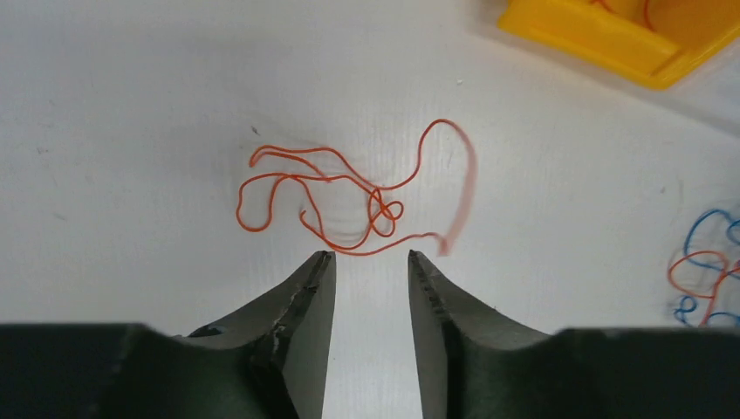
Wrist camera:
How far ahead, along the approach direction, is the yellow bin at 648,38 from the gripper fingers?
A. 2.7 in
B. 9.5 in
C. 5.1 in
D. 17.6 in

C

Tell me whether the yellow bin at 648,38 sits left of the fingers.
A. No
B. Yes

A

